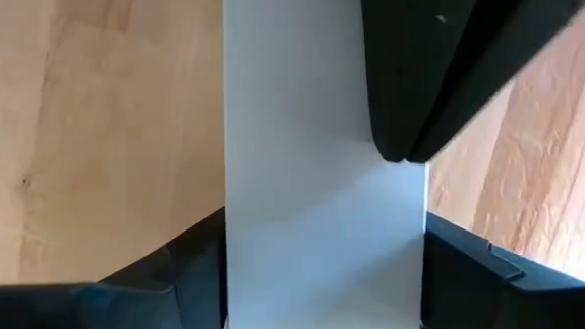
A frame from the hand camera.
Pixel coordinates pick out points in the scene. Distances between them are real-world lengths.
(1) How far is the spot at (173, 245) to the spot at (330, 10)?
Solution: 60 mm
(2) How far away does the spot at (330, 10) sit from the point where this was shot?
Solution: 66 mm
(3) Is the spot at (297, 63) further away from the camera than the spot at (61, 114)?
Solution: no
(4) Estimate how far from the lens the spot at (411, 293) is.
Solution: 75 mm
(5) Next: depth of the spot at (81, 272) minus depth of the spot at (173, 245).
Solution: 59 mm
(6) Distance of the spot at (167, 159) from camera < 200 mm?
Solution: yes
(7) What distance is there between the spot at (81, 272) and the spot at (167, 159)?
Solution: 59 mm
